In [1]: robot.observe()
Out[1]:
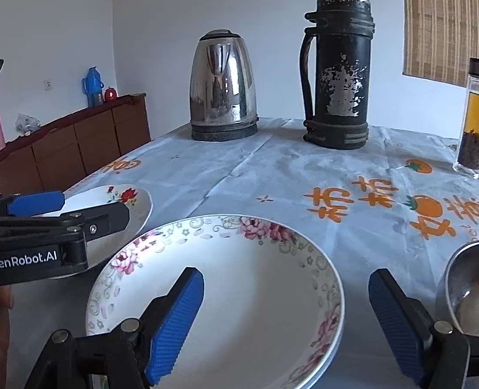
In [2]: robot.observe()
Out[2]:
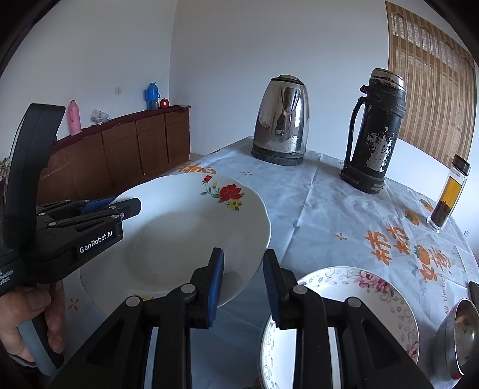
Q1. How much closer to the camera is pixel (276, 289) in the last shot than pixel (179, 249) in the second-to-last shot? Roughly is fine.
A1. 151 millimeters

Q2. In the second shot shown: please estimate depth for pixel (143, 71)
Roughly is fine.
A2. 1579 millimeters

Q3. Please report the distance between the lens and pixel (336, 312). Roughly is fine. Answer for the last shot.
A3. 61 millimeters

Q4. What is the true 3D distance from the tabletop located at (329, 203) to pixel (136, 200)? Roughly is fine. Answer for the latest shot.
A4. 328 millimeters

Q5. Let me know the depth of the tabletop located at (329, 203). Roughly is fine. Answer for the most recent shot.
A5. 335 millimeters

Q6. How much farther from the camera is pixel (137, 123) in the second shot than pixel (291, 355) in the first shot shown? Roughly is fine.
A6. 1368 millimeters

